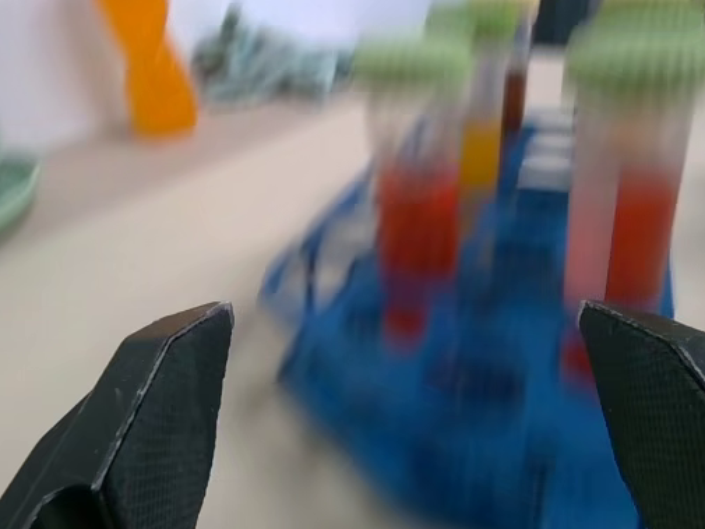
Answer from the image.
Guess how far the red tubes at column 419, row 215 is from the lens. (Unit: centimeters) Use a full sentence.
From where the picture was taken, the red tubes at column 419, row 215 is about 17.7 cm away.
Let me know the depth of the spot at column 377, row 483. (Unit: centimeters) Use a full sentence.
The range from the camera to the spot at column 377, row 483 is 16.0 cm.
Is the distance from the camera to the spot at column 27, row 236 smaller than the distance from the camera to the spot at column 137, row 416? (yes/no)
no
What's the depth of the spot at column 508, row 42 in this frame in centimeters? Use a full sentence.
The camera is separated from the spot at column 508, row 42 by 21.1 cm.
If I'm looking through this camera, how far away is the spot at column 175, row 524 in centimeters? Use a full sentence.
The z-distance from the camera to the spot at column 175, row 524 is 7.1 cm.
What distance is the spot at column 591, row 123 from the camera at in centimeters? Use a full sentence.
Measured from the camera, the spot at column 591, row 123 is 13.9 cm away.
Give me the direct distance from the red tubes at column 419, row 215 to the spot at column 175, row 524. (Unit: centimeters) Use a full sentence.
Measured point to point, the red tubes at column 419, row 215 and the spot at column 175, row 524 are 12.6 cm apart.
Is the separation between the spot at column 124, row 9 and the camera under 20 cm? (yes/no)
no
